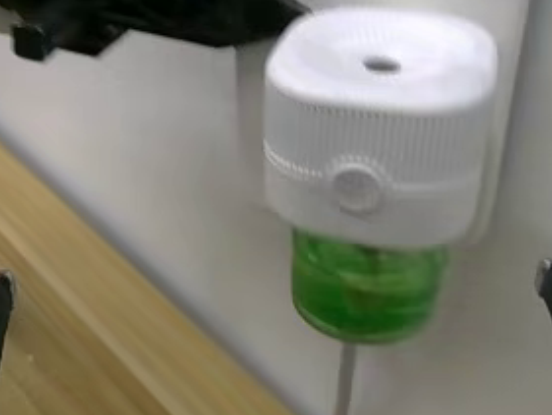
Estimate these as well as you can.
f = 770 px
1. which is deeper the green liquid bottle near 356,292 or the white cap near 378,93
the green liquid bottle
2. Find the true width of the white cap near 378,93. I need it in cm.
5.3 centimetres
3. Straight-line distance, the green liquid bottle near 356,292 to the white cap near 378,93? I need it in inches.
2.4 inches
